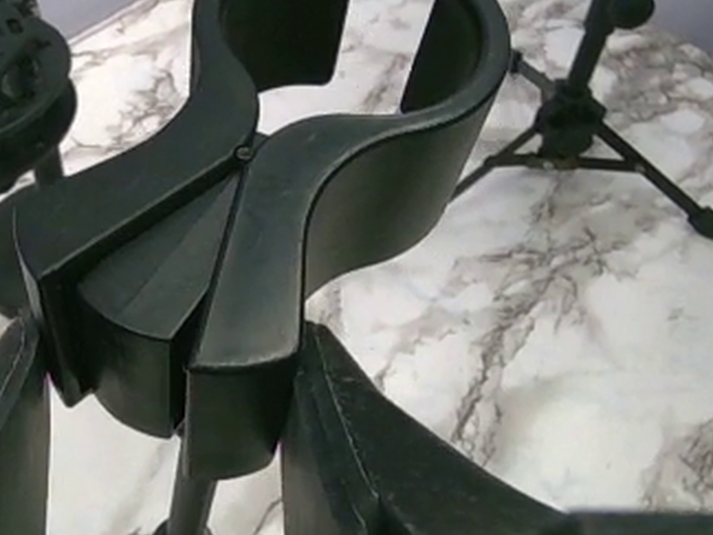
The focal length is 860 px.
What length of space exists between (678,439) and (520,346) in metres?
0.093

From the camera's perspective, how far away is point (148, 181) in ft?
0.408

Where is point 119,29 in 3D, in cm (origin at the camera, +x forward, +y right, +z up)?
(64.8, -18.4, 18.6)

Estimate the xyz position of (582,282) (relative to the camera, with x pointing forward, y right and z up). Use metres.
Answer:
(0.548, 0.134, -0.009)

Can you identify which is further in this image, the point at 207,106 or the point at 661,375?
the point at 661,375

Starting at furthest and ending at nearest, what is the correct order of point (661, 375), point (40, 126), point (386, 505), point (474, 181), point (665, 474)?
1. point (474, 181)
2. point (661, 375)
3. point (665, 474)
4. point (40, 126)
5. point (386, 505)

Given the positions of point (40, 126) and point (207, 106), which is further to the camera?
point (40, 126)

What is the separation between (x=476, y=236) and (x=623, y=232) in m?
0.095

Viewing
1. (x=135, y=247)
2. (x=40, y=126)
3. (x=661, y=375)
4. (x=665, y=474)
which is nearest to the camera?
(x=135, y=247)

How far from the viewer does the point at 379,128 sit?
134 millimetres

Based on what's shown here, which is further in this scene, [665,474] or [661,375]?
[661,375]

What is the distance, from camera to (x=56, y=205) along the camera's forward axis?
0.119 metres

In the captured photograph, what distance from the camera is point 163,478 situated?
0.433 metres

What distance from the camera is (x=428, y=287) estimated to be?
1.740ft

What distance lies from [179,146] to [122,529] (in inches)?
13.04

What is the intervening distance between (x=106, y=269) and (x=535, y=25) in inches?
25.26

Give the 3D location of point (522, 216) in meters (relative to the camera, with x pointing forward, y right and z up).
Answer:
(0.574, 0.104, 0.033)

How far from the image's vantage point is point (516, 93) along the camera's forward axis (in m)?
0.650

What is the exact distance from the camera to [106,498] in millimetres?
422

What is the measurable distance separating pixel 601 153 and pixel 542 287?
129mm

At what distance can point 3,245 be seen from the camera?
1.598 feet

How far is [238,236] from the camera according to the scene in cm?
12.3

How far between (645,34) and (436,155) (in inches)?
24.86
